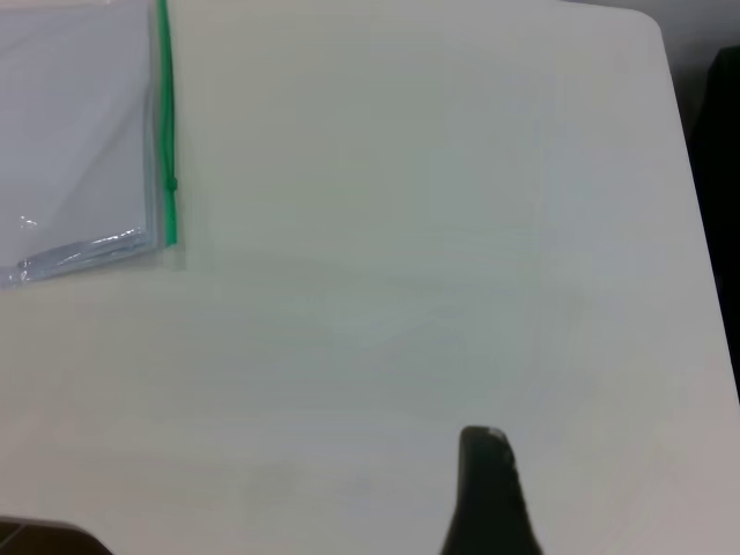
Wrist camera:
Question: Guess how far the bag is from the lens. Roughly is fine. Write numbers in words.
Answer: Fifty-nine centimetres.

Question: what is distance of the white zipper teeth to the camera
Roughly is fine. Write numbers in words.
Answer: No white zipper teeth in this image.

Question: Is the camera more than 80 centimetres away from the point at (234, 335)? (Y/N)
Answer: N.

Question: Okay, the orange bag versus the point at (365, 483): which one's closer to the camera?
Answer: Not in frame.

